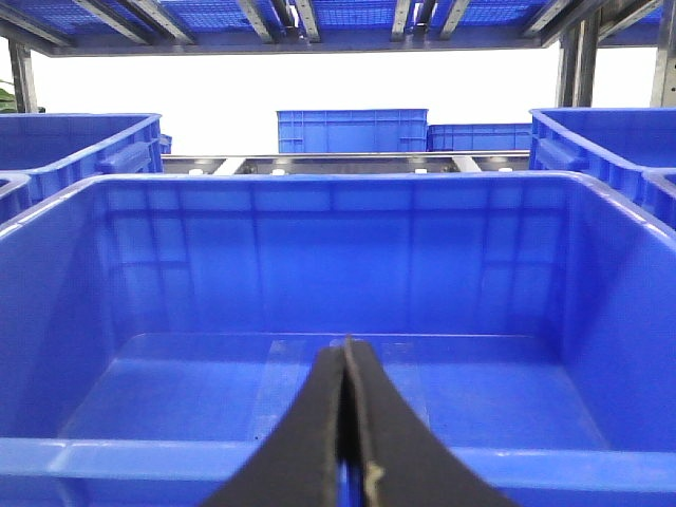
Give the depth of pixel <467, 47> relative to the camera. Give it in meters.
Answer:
2.046 m
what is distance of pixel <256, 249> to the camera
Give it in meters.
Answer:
0.474 m
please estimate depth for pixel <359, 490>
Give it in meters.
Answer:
0.085 m
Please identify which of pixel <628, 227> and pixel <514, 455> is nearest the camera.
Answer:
pixel <514, 455>
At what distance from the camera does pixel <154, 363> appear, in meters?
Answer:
0.473 m
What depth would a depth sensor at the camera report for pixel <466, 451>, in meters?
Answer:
0.171 m
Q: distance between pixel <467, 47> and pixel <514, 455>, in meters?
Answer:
2.102 m
